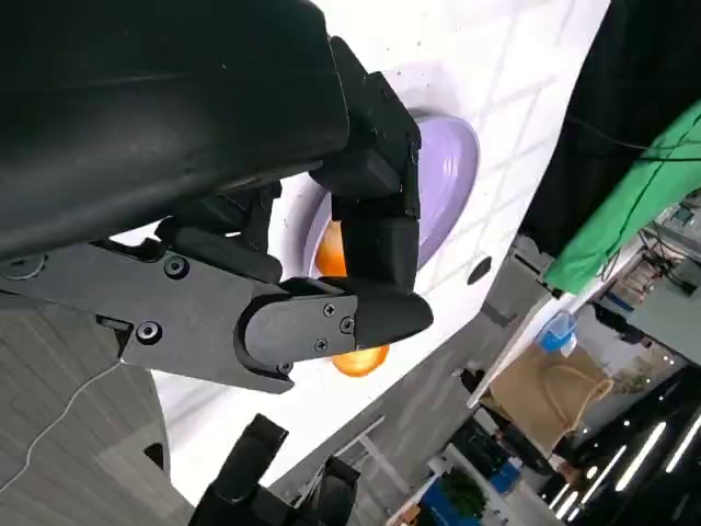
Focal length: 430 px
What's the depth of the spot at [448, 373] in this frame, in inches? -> 157.9 in
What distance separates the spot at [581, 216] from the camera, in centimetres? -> 79.0 cm
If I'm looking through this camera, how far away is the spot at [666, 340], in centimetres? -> 109.1 cm
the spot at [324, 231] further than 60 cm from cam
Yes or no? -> no
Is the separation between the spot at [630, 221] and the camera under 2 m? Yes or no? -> yes
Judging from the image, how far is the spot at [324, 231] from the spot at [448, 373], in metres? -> 3.929 m
